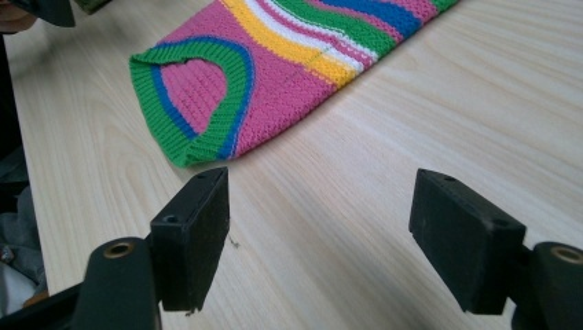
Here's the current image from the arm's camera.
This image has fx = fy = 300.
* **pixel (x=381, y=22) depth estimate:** 18.0 cm.
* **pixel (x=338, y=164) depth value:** 15.2 cm.
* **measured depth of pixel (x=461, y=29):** 17.1 cm.
